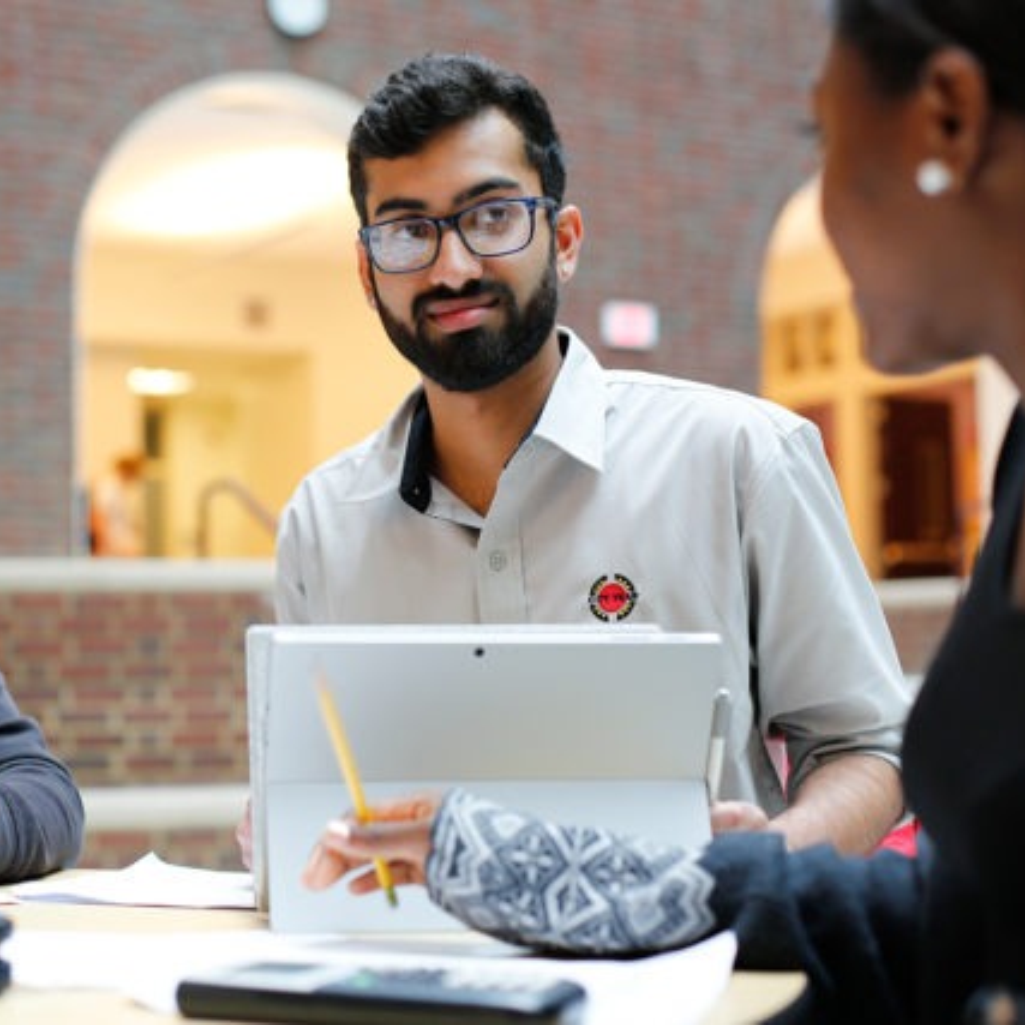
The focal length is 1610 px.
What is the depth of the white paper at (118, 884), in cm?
179.0
